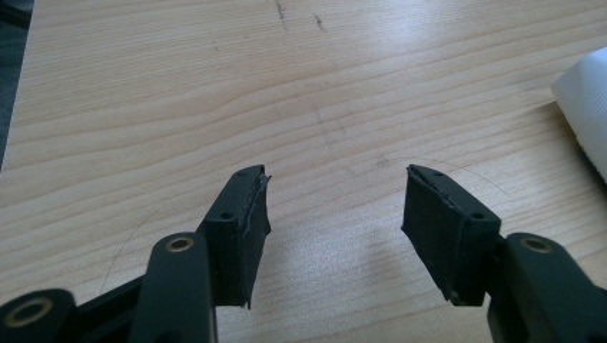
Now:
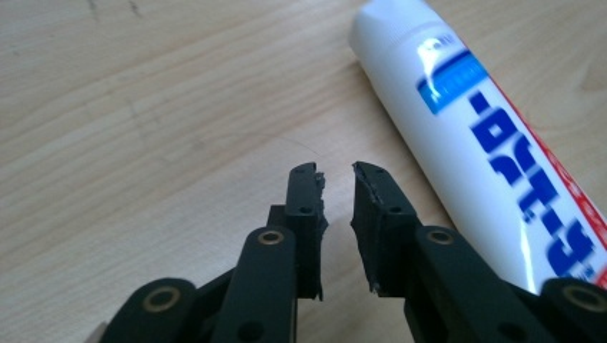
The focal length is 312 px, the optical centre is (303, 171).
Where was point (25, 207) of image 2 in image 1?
[219, 190]
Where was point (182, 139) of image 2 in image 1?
[367, 153]
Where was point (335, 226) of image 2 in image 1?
hidden
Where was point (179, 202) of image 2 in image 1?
[364, 215]
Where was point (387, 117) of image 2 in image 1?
[586, 170]
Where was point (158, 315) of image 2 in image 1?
on the gripper
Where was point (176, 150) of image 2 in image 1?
[361, 163]
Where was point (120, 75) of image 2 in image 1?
[307, 81]
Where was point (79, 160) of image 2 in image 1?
[268, 155]
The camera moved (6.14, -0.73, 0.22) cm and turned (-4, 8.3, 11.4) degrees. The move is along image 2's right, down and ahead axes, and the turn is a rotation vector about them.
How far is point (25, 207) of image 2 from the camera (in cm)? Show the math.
In image 1: (219, 190)
Lens distortion: small
With the camera's turn undone = (219, 190) rotated by (4, -8.3, -11.4) degrees = (173, 190)
Disparity in x = 173 - 25 = 148 px
Pixels from centre = 173 - 303 = -130 px
Depth = (focal length * move right - pixels from centre * move ahead) / disparity = (312 * 6.14 - (-130) * 0.22) / 148 = (1915.68 - (-28.6)) / 148 = 1944.28 / 148 = 13.1 cm
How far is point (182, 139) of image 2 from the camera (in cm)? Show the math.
In image 1: (367, 153)
Lens distortion: small
With the camera's turn undone = (367, 153) rotated by (4, -8.3, -11.4) degrees = (315, 124)
Disparity in x = 315 - 182 = 133 px
Pixels from centre = 315 - 303 = 12 px
Depth = (focal length * move right - pixels from centre * move ahead) / disparity = (312 * 6.14 - 12 * 0.22) / 133 = (1915.68 - 2.64) / 133 = 1913.04 / 133 = 14.4 cm
